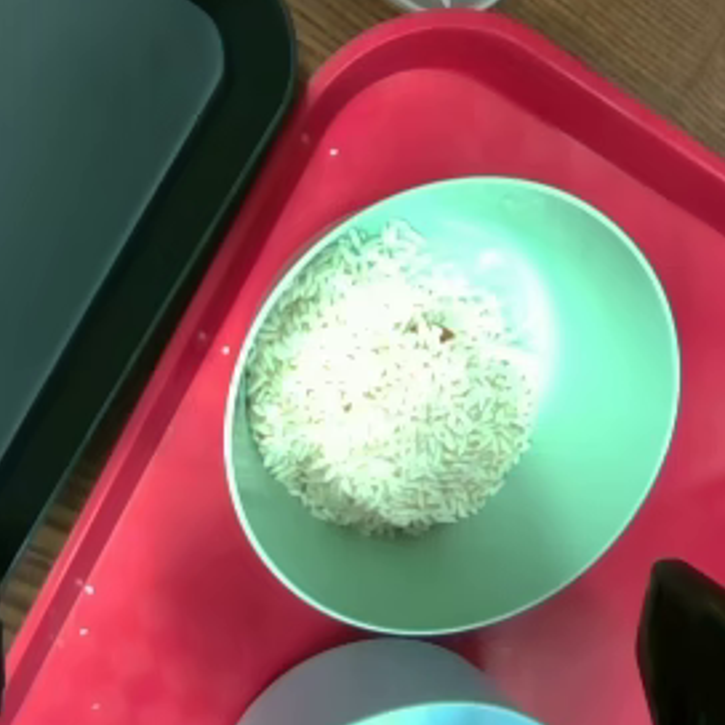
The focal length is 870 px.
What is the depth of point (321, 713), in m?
0.24
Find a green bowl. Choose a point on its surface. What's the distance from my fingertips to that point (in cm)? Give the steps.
Where the fingertips would meet: at (317, 605), depth ≈ 9.5 cm
Green bowl: at (446, 579), depth ≈ 24.3 cm
Forward = object depth − fingertip depth = 24.3 − 9.5 = 14.8 cm
Right of the fingertips ≈ 3.5 cm
Down from the fingertips ≈ 4.5 cm
Straight-line distance = √(forward² + right² + down²) = √(14.8² + 3.5² + 4.5²) = 15.9 cm
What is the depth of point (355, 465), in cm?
24.1
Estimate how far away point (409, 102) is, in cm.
23.5
